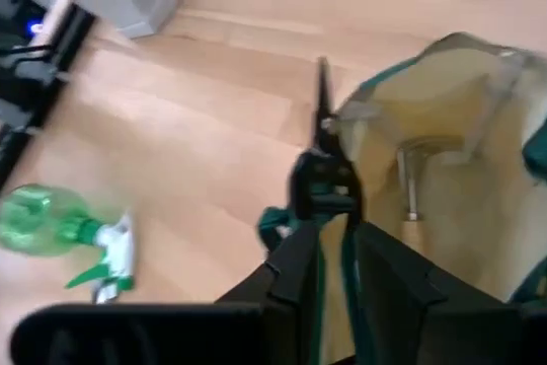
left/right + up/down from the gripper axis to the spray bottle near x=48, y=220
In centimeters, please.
left 32.1cm, down 12.2cm
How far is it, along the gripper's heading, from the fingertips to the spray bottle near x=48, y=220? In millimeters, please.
approx. 249mm
